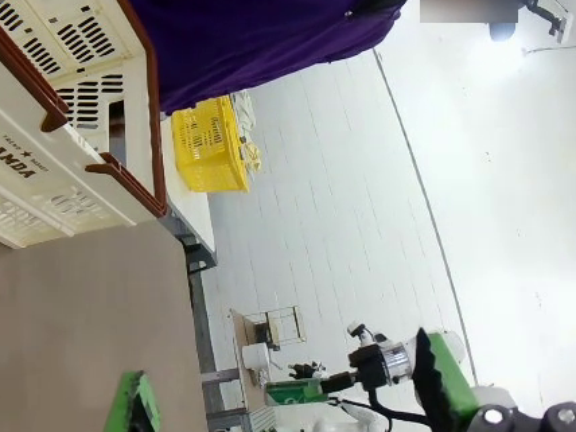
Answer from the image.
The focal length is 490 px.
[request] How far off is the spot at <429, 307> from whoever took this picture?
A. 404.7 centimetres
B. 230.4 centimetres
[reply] A.
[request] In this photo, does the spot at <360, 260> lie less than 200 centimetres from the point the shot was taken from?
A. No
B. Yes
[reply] A.
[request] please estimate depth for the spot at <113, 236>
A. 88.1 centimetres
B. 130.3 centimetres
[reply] A.
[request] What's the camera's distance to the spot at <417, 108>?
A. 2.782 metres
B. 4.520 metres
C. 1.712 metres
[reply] B.
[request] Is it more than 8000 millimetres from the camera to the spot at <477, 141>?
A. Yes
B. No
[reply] B.
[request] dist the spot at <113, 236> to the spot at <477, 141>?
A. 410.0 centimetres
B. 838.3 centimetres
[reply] A.
